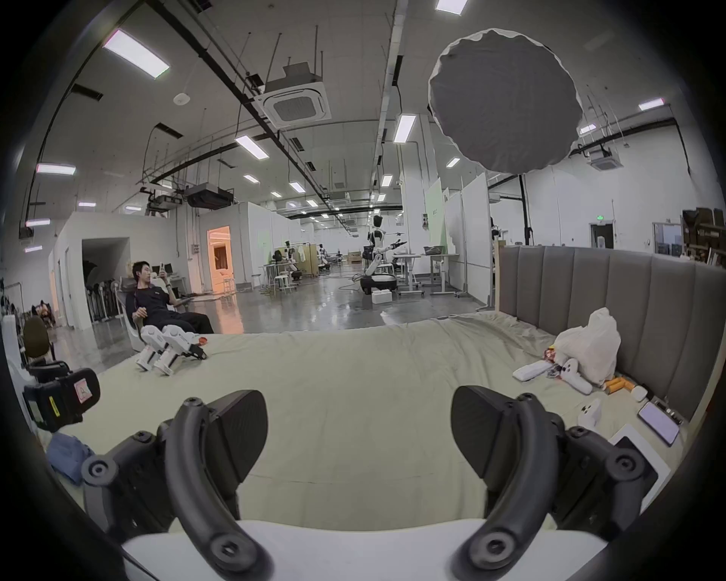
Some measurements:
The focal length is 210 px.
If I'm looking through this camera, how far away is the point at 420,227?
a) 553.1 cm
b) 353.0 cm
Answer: a)
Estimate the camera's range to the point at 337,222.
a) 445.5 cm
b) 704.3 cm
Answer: b)
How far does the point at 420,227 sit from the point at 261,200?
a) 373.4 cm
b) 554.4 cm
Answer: b)
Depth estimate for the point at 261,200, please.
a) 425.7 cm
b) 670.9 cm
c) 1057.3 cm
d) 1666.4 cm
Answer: b)
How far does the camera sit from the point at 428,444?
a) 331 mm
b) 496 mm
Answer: a)
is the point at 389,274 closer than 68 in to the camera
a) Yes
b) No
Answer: b)
